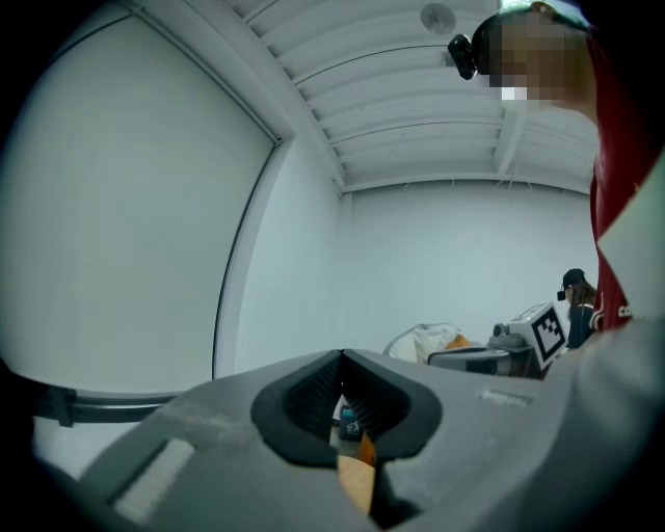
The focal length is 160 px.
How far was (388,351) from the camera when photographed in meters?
0.933

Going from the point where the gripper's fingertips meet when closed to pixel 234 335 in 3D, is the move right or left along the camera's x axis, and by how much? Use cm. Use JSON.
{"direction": "left", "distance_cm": 54.3}

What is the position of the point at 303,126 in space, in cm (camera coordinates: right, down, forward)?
(-29.0, -129.8, 113.5)

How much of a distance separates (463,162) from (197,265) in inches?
103.12

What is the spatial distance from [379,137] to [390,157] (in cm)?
28.5

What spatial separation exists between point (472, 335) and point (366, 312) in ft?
3.432

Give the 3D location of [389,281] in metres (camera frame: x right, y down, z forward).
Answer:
(0.540, 0.139, 1.532)

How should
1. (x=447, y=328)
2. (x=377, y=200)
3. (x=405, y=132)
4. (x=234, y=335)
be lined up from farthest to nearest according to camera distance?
(x=377, y=200) > (x=405, y=132) > (x=447, y=328) > (x=234, y=335)

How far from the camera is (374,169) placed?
5.787 ft

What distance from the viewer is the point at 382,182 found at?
1720 millimetres

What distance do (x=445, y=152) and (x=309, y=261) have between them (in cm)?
190.2

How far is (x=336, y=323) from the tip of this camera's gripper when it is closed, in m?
1.577

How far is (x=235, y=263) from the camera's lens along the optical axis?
2.831 ft

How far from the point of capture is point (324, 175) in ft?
5.293

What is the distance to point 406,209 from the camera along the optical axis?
5.449 feet

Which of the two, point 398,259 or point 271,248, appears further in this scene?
point 398,259

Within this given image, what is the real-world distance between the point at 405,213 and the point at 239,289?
1755mm

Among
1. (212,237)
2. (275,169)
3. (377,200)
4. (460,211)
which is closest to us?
(212,237)

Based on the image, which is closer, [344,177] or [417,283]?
[417,283]

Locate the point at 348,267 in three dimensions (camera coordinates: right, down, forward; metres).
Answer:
(0.144, 0.002, 1.724)

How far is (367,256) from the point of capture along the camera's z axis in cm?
169.0

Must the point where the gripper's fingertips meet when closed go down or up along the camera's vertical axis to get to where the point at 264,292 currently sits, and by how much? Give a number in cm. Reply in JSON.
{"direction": "down", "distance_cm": 9.7}

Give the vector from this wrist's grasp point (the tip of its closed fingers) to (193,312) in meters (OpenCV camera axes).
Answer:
(-0.767, 0.187, 0.543)

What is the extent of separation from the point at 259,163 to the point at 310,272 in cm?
100.2

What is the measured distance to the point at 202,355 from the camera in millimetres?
653

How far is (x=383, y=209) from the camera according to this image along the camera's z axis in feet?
5.810

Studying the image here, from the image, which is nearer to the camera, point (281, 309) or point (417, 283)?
point (281, 309)
